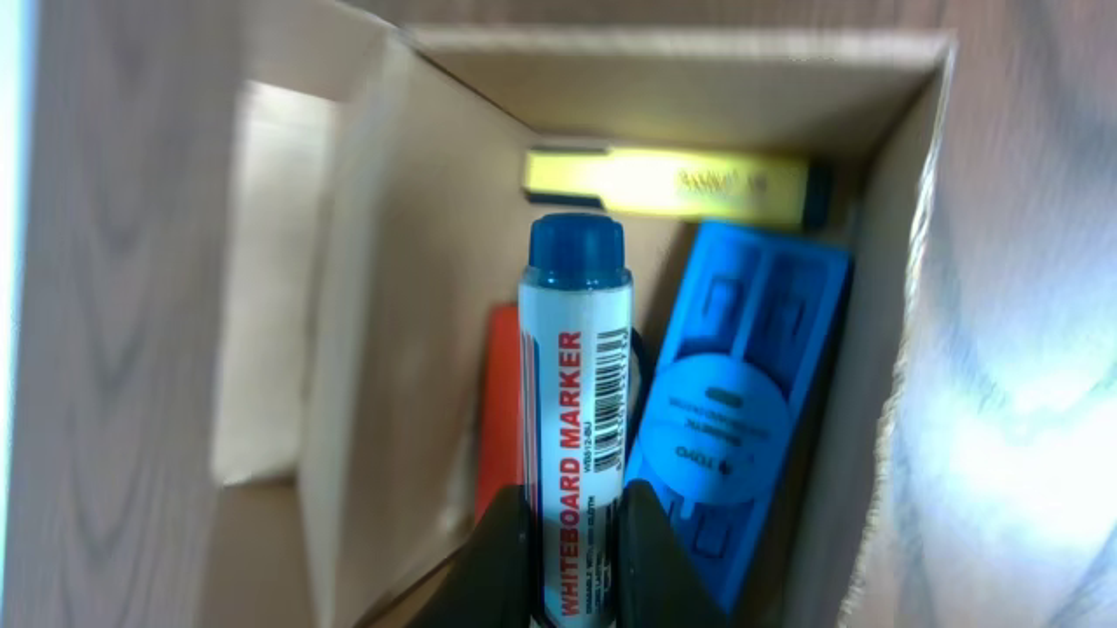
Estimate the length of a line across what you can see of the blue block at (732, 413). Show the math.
Actual size ≈ 4.8 cm
Opposite edges: (652, 387), (791, 433)
Apparent size = sqrt((791 - 652)^2 + (433 - 387)^2) = 146 px
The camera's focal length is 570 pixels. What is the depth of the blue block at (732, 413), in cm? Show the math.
Distance from the camera = focal length * actual size / apparent size = 570 * 4.8 / 146 = 18.7 cm
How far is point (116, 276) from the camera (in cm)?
35.3
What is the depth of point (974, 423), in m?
0.20
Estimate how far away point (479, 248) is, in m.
0.21
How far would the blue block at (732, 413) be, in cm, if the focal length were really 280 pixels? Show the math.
Distance from the camera = focal length * actual size / apparent size = 280 * 4.8 / 146 = 9.2 cm
